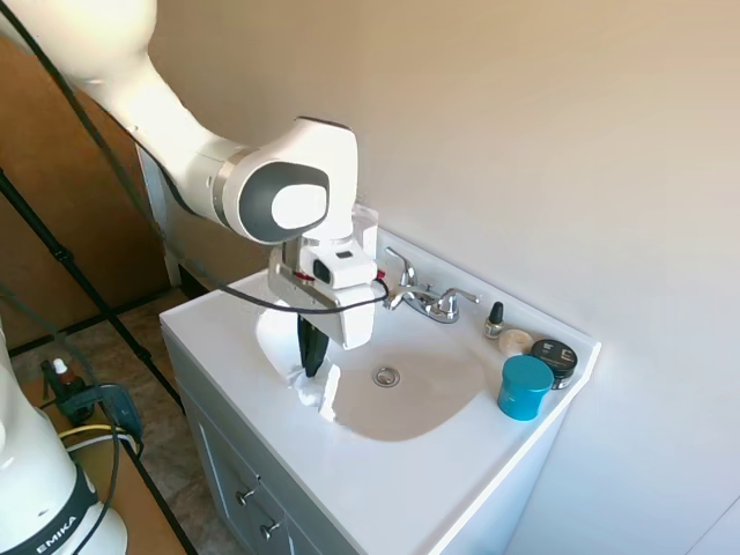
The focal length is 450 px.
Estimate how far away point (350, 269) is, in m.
0.522
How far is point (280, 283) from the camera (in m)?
0.645
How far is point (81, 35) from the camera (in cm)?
28.8
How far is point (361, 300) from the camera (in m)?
0.532
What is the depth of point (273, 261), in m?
0.650
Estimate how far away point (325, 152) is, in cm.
49.0
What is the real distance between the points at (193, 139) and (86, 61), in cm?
18.4
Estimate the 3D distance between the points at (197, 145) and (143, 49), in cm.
15.9
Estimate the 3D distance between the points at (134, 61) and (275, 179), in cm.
14.6
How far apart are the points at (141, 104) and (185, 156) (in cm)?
7.1
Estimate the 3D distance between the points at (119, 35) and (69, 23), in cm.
2.9
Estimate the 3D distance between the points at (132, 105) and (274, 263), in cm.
27.9
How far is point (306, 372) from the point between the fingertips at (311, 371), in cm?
1.2
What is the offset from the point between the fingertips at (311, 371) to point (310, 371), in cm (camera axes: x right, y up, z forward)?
0.0, 0.3, -1.5
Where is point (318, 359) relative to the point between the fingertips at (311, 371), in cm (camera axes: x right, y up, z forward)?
1.2, 2.2, -1.9
